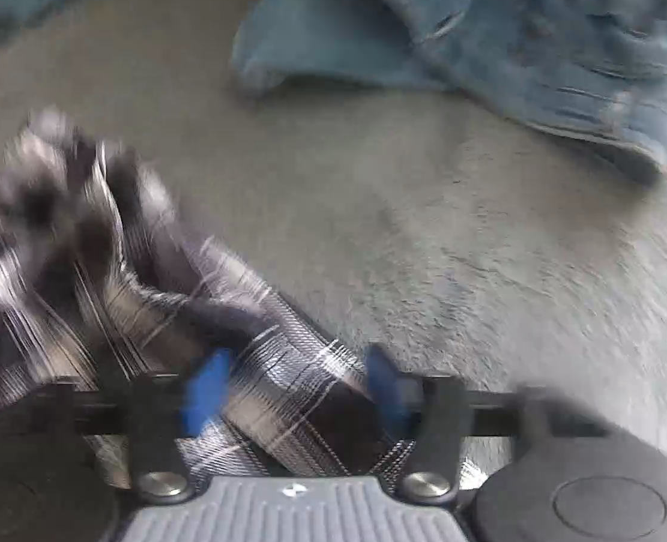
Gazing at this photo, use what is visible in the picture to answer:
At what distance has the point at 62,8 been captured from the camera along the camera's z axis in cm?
29.3

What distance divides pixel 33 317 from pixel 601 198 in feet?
0.88

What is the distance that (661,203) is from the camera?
0.665 feet

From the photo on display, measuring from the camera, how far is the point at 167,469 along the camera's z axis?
0.06 meters

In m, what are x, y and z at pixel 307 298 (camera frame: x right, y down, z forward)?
(-0.011, 0.012, 0.192)

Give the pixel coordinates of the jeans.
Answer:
(527, 15)

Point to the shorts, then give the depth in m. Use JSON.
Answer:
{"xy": [59, 261], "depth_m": 0.150}

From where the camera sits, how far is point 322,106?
234 mm

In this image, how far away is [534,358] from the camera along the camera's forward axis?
179 mm

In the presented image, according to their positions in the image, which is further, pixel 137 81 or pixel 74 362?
pixel 137 81

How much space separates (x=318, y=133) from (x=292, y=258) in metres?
0.07

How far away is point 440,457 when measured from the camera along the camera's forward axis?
0.214ft

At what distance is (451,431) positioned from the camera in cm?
7.3

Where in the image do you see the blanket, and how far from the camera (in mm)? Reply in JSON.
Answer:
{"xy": [437, 237], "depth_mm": 202}

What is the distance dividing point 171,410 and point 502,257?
0.17 metres

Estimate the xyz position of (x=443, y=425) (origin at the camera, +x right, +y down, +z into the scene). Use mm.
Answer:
(20, 27, 75)

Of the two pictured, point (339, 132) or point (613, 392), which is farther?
point (339, 132)

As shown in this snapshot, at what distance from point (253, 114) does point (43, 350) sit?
0.16 metres

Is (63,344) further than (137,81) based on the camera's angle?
No

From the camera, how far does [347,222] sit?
0.21m
